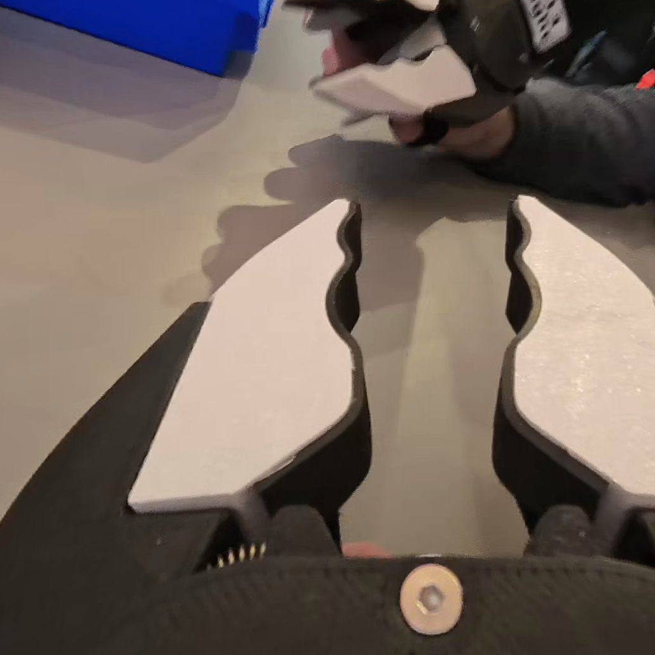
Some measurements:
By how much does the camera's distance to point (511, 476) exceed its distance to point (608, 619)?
1.1 inches

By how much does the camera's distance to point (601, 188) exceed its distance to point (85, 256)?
6.8 inches

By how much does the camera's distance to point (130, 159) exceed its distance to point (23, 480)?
4.0 inches

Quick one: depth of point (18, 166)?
9.7 inches

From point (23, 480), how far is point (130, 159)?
6.4 inches

